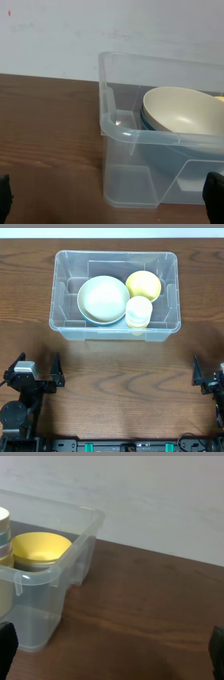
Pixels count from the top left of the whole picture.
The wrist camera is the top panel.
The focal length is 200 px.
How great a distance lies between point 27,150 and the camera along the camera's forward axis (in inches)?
13.17

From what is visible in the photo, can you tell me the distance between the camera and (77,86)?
1.879 ft

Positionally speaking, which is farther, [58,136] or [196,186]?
[58,136]

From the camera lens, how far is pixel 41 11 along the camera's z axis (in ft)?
1.652

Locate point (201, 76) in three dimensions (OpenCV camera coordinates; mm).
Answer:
(194, -76, 447)

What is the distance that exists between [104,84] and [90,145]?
0.135 meters

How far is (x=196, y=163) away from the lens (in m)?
0.235

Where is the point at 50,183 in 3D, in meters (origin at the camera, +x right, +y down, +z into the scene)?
(-0.088, 0.102, 0.286)

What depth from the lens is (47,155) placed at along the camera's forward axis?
331 mm

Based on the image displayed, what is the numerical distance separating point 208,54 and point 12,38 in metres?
0.558

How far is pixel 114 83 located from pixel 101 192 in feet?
0.762

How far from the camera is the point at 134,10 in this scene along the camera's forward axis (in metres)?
0.523

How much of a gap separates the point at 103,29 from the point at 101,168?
0.379 meters

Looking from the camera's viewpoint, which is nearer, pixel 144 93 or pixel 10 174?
pixel 10 174

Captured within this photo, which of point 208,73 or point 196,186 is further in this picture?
point 208,73

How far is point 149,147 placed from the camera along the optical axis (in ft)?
0.711

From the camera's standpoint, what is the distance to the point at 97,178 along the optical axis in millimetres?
305
